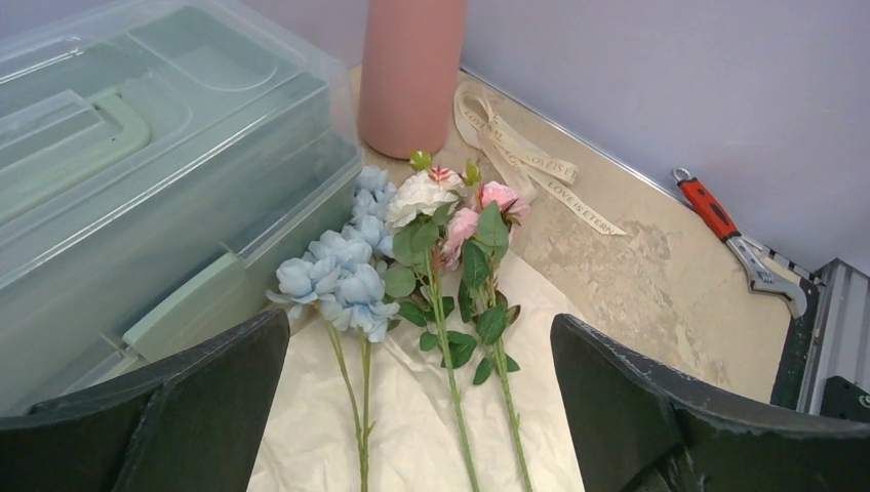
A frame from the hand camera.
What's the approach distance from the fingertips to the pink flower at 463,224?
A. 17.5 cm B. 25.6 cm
B. 25.6 cm
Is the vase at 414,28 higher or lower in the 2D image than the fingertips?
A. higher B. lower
A. higher
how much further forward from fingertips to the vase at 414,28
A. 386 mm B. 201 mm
A. 386 mm
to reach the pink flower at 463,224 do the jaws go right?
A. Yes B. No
A. Yes
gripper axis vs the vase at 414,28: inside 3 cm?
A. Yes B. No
B. No
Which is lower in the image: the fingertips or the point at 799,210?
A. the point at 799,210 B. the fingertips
B. the fingertips
